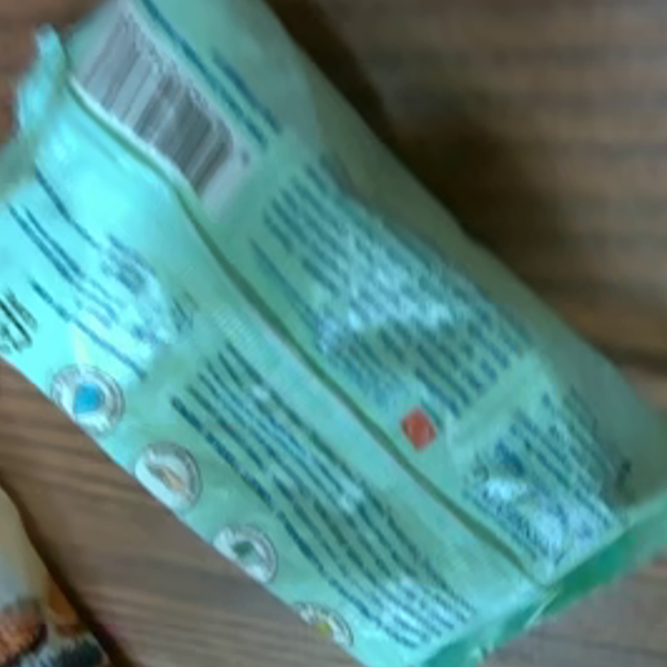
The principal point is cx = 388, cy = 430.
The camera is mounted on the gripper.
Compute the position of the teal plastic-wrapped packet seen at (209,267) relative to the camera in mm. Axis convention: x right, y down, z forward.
(-27, -25, 123)
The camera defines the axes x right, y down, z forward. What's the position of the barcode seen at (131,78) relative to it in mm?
(-36, -49, 112)
